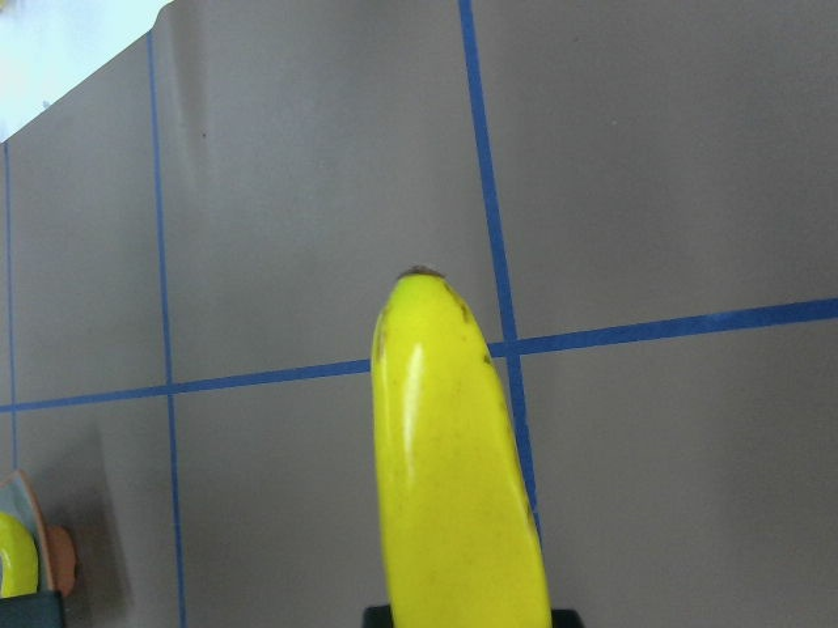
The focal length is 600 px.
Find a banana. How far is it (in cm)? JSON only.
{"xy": [464, 563], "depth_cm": 13.8}
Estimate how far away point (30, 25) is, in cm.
111.9
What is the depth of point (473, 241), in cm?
41.8
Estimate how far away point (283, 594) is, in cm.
52.0
